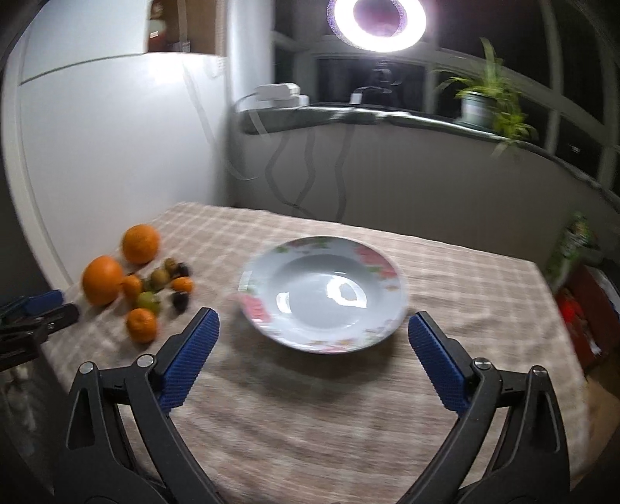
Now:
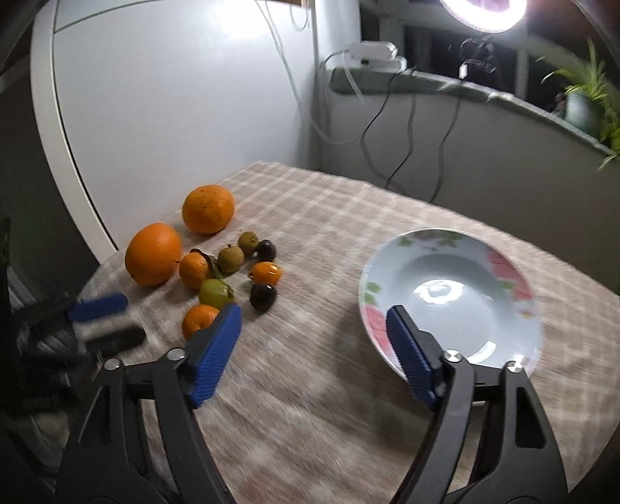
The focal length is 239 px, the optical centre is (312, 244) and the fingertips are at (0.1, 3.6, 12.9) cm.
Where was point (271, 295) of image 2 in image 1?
[185, 299]
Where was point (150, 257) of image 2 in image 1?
[100, 282]
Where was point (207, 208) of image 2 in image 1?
[140, 242]
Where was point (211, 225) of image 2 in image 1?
[143, 256]
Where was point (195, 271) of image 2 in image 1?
[133, 288]
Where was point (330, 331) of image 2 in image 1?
[229, 319]
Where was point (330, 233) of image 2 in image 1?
[231, 253]
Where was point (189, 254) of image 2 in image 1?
[127, 276]
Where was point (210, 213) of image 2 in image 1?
[142, 246]
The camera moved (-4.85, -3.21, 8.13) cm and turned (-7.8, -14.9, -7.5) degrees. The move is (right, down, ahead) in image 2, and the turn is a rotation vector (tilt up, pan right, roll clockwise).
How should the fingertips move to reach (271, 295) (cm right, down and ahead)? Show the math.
In image 1: (185, 299)
Lens distortion: too large to triangulate
Estimated depth ≈ 20.1 cm
Right of the camera = (x - centre x) * depth / focal length = (271 - 312) * 20.1 / 239 = -3.4 cm
Down from the camera = (y - centre y) * depth / focal length = (295 - 244) * 20.1 / 239 = 4.3 cm
From the fingertips = (right, down, depth) - fingertips = (-3.4, 4.3, 20.1) - (0.1, 3.6, 12.9) = (-3.5, 0.7, 7.2) cm
If I closed now, would that point be between the fingertips? no
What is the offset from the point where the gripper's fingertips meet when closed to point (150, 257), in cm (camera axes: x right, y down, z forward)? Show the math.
In image 1: (100, 282)
Lens distortion: too large to triangulate
Estimated depth ≈ 20.7 cm
Right of the camera ≈ -16.8 cm
Down from the camera ≈ 1.3 cm
From the fingertips = (right, down, depth) - fingertips = (-16.8, 1.3, 20.7) - (0.1, 3.6, 12.9) = (-16.9, -2.3, 7.8) cm
If I closed now, would that point be between the fingertips? no
